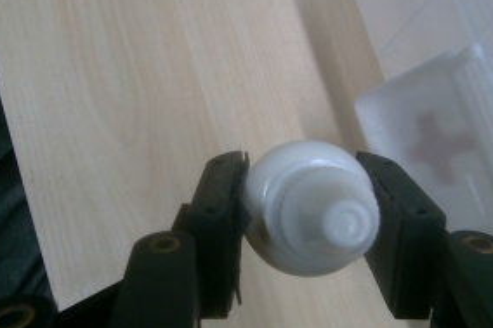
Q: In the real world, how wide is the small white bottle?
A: 28 mm
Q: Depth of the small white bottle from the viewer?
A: 77 mm
